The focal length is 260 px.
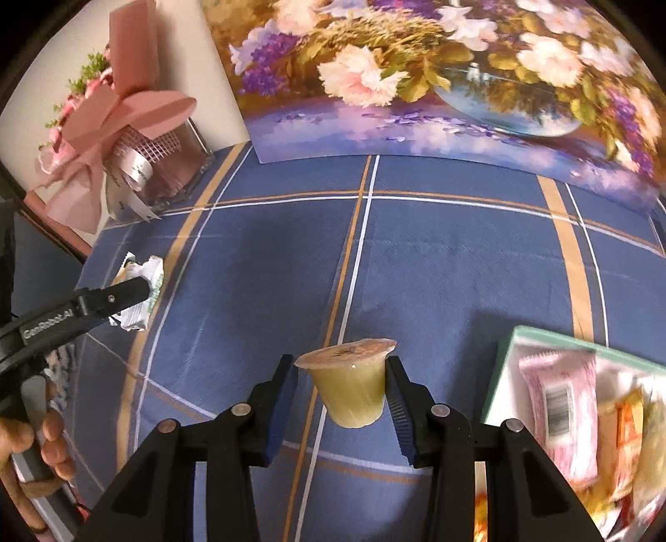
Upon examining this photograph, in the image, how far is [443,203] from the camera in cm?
21.1

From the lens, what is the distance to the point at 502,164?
213mm

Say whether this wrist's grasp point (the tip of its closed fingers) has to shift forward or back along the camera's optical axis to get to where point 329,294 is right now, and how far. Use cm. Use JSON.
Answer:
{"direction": "forward", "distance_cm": 7.0}

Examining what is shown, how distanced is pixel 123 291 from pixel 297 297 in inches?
5.42

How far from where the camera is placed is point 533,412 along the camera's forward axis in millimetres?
116

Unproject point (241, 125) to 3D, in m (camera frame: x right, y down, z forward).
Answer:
(-0.154, -0.271, 0.326)

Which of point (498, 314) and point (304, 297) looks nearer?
point (498, 314)

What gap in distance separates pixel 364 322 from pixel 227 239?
0.570 feet

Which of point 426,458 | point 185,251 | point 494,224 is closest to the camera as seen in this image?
point 426,458

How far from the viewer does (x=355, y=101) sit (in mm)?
209

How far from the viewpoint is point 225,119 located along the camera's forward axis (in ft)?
1.029

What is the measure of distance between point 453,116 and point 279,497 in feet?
1.202

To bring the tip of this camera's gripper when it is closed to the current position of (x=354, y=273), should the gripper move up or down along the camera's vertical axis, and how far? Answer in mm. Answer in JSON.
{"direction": "up", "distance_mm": 52}

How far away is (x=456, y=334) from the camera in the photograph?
16.4 centimetres

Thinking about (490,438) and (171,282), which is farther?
(171,282)

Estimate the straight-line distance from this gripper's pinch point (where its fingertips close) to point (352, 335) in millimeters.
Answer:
53

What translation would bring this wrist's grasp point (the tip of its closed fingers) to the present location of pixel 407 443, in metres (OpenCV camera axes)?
(0.022, 0.013, -0.056)

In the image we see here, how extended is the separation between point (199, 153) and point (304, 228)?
267mm

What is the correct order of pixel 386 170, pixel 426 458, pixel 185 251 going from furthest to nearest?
pixel 185 251, pixel 386 170, pixel 426 458

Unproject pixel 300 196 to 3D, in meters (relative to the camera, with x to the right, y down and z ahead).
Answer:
(-0.039, -0.102, 0.255)

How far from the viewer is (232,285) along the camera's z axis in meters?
0.227

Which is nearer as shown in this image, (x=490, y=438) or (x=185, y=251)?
(x=490, y=438)

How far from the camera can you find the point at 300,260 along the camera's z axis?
0.219 m

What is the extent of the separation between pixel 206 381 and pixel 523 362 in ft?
0.796

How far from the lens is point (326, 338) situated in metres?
0.185

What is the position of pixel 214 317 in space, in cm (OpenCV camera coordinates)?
(-11.3, 2.2, 21.6)

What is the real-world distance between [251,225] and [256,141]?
0.123 m
